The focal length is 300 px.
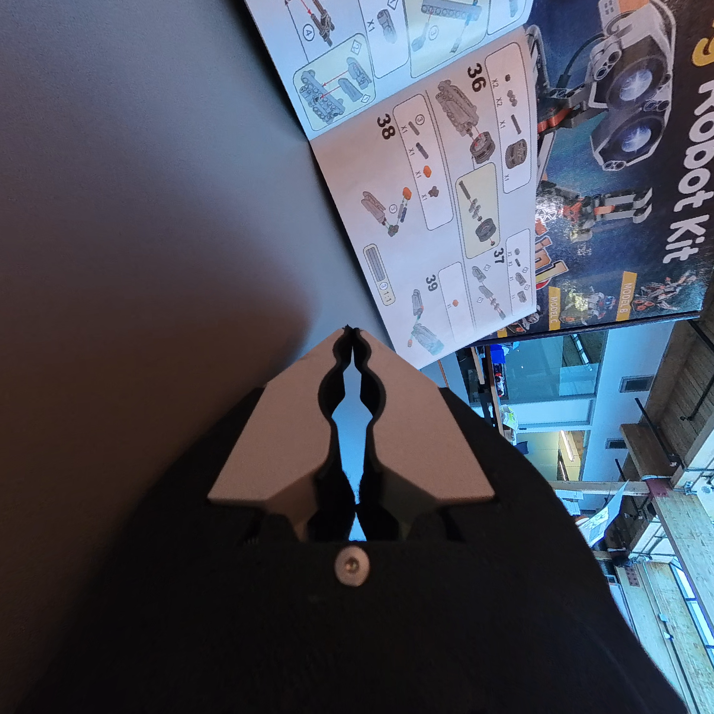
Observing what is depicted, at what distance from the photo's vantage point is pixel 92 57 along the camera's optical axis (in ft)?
0.243

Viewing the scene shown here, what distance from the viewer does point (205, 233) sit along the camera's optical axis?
0.097 meters

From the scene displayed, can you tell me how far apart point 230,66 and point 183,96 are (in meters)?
0.039

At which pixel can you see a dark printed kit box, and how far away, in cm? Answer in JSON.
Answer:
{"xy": [618, 174], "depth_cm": 18.5}

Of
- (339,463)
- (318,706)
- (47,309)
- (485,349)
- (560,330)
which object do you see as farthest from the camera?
(485,349)

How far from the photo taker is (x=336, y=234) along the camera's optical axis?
0.189 m

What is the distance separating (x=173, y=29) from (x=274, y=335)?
0.105 m

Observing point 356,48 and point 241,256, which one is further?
point 356,48

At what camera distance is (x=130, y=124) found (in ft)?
0.263

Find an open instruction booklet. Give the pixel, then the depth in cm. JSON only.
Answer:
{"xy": [425, 185], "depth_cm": 18.2}

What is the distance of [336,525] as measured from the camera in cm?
13.0

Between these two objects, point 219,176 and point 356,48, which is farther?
point 356,48

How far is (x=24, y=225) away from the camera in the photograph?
58 millimetres

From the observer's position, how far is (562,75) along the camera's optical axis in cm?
16.3

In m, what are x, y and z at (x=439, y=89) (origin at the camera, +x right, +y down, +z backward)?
(0.045, -0.144, -0.161)

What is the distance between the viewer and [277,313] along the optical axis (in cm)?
12.4

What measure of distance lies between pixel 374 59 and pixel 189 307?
0.491 ft

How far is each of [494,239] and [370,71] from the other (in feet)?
0.403

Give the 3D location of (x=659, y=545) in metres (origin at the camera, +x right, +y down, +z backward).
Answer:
(4.955, 3.088, -4.901)
